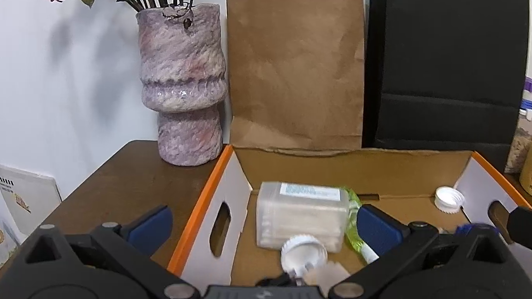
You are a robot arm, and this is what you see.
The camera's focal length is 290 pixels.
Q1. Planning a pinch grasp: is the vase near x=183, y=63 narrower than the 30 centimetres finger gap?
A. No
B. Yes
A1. B

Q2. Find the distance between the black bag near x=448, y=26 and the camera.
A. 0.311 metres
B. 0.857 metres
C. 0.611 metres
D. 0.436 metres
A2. A

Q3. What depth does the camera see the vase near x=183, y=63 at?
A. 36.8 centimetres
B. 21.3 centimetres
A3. A

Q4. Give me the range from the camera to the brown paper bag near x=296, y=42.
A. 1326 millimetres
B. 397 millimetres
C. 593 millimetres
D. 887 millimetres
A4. B

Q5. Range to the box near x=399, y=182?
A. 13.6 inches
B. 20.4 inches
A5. A

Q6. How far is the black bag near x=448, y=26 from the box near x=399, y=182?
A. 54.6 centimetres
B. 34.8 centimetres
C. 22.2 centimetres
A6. C

